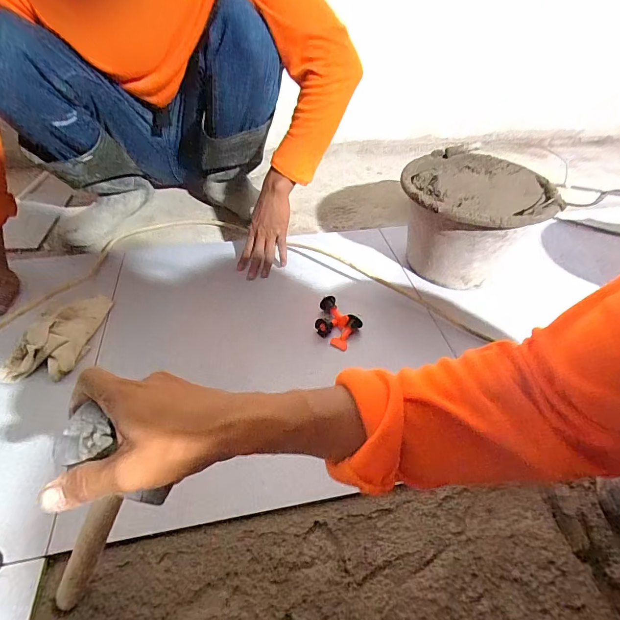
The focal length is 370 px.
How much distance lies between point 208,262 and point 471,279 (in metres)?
0.55

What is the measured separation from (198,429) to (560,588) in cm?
46.7

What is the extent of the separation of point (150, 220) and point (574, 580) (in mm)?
1044

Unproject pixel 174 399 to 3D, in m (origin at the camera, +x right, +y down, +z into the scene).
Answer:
(-0.096, 0.063, 0.264)

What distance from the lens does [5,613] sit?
1.277ft

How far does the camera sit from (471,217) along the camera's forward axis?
2.055ft

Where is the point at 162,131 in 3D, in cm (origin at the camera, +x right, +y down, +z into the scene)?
(-33.2, -40.3, 83.9)

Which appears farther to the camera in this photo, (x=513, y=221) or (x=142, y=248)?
(x=142, y=248)

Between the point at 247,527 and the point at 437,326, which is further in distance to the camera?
the point at 437,326

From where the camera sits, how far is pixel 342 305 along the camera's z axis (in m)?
0.80

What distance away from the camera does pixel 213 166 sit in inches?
35.06

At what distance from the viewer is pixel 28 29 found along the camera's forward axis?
1.831ft

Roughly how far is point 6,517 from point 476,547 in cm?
56.7

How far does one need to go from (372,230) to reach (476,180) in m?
0.28

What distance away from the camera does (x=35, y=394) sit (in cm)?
57.0

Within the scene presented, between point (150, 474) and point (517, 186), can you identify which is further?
point (517, 186)

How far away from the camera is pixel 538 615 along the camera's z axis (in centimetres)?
40.7

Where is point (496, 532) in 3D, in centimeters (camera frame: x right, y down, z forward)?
(23.1, 27.6, 46.2)

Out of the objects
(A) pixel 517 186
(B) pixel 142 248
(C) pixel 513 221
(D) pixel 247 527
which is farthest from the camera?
(B) pixel 142 248

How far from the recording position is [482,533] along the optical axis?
18.15 inches

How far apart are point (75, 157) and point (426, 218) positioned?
0.70 meters

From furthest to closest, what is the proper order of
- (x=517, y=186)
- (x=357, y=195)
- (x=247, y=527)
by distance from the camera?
(x=357, y=195) → (x=517, y=186) → (x=247, y=527)

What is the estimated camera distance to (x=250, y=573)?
0.42m
